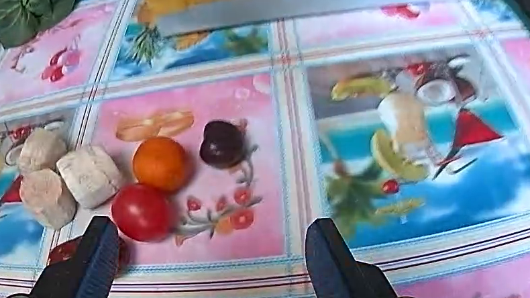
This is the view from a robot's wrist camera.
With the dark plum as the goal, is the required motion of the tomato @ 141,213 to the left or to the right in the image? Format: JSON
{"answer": "right"}
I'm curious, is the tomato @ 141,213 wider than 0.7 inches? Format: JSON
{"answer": true}
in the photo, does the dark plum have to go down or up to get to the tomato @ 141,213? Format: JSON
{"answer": "down"}
